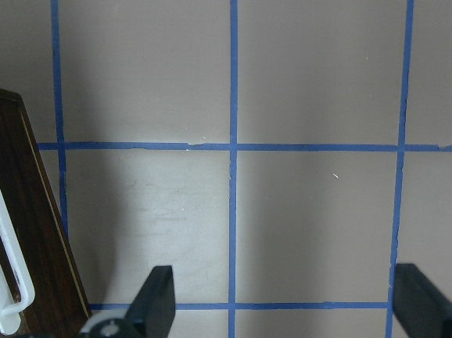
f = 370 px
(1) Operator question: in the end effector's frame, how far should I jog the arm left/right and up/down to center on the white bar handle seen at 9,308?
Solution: 25.4 cm to the left / 11.8 cm down
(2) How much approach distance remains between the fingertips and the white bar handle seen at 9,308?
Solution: 16.6 cm
